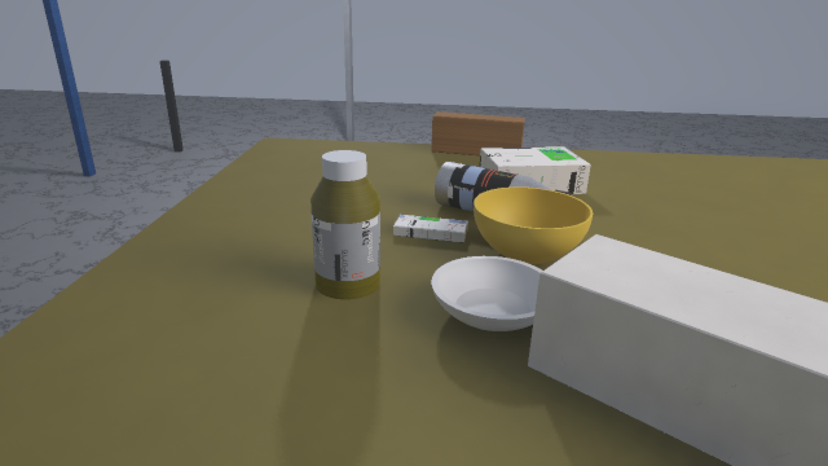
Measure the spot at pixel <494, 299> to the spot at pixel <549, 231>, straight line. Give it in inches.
3
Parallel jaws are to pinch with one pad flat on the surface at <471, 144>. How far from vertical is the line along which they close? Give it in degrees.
90
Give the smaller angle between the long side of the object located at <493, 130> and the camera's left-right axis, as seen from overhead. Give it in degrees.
14
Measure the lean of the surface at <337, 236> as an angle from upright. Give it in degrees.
0
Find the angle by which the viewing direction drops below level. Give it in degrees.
24
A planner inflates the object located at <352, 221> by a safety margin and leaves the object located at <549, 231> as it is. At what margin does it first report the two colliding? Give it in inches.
3
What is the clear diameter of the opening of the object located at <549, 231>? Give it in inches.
4
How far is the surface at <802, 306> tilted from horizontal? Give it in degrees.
0
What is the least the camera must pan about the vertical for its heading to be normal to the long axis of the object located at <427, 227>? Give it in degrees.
11
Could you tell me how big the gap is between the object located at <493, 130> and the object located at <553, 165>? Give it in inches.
3
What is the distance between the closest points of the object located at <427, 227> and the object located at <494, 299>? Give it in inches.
3
